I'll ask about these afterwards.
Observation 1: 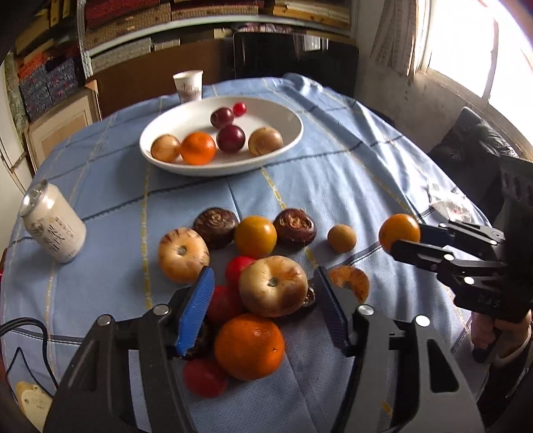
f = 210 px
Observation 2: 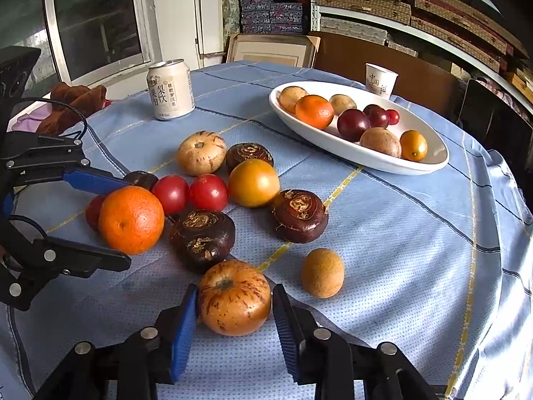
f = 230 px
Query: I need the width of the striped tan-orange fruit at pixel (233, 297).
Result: Approximately 3.5 centimetres
